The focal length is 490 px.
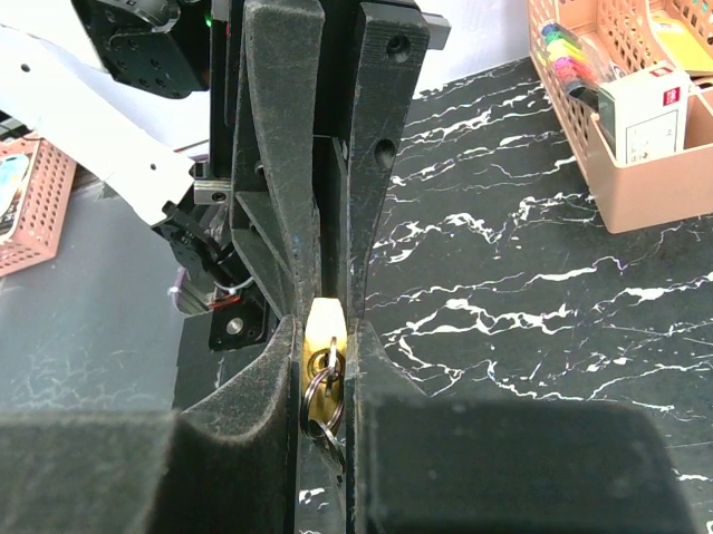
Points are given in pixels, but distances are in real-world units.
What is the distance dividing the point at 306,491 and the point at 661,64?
1.495ft

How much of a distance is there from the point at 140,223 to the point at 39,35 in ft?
1.55

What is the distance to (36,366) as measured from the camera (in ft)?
2.07

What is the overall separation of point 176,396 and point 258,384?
47.9 centimetres

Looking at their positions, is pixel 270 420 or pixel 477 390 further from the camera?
pixel 477 390

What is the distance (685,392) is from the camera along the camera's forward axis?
360 millimetres

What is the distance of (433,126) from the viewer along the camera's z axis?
628 mm

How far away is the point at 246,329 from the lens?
1.758ft

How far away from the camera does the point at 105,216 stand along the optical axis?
0.78 meters

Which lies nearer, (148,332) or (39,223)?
(148,332)

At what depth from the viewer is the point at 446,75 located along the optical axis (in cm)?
68.2

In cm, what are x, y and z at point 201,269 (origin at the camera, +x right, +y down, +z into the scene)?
(-16.5, 0.2, 51.3)

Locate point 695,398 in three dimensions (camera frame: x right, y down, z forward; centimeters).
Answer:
(25.2, 9.8, 35.5)

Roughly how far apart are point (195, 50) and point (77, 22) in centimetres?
7.3

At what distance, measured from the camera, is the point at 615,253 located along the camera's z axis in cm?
44.3

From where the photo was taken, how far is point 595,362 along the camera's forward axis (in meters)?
0.40

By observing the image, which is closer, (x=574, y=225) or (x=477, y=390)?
(x=477, y=390)

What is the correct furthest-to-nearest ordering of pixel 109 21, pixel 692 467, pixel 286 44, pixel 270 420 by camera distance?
1. pixel 692 467
2. pixel 109 21
3. pixel 286 44
4. pixel 270 420

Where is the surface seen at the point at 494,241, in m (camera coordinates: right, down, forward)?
(0.141, -0.026, 0.495)

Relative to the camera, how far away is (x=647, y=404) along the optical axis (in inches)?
14.33

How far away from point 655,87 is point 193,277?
20.47 inches

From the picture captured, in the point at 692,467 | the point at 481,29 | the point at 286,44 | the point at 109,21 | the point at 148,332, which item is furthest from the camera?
the point at 481,29

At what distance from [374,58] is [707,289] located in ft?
1.27
